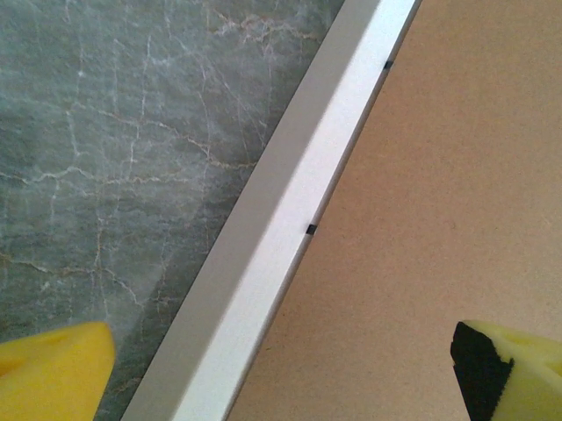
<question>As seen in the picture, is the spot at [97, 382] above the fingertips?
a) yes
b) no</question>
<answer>b) no</answer>
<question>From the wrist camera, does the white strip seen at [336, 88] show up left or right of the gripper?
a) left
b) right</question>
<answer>b) right</answer>
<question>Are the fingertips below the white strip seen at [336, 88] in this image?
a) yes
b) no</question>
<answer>a) yes</answer>
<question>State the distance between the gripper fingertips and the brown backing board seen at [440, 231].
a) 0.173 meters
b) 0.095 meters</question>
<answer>b) 0.095 meters</answer>
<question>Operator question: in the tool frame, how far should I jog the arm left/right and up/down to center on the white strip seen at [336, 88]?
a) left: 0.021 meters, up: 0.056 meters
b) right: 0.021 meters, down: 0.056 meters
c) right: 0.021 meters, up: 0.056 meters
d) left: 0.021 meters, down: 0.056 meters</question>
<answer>c) right: 0.021 meters, up: 0.056 meters</answer>
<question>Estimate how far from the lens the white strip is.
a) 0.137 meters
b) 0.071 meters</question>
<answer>a) 0.137 meters</answer>
